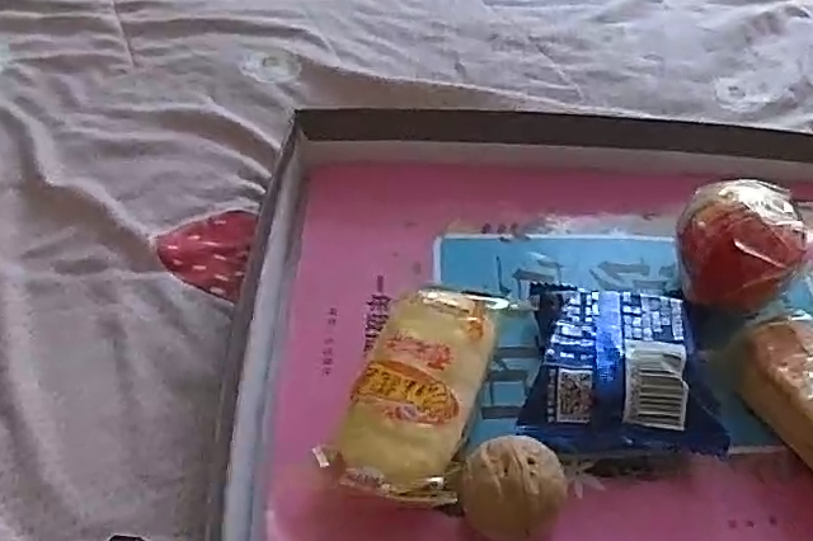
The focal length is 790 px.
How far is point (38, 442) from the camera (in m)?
0.253
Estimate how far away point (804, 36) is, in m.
0.529
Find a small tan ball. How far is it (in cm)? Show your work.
Position in the image: (513, 489)
Edges: (480, 534), (540, 443)
Apparent size = √((540 − 480)² + (534 − 443)²) = 109 px
Physical size ≈ 3.4 cm
Distance = focal length × physical size ÷ apparent size = 790 × 3.4 ÷ 109 = 24.6 cm
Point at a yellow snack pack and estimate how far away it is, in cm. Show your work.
Position in the image: (412, 394)
Edges: (359, 374), (475, 409)
Apparent size = √((475 − 359)² + (409 − 374)²) = 121 px
Physical size ≈ 4.0 cm
Distance = focal length × physical size ÷ apparent size = 790 × 4.0 ÷ 121 = 26.1 cm
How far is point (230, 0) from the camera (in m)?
0.498
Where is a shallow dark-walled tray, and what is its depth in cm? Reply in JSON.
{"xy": [253, 337], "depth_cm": 27.6}
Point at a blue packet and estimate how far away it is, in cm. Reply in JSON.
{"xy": [621, 375], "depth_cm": 26.8}
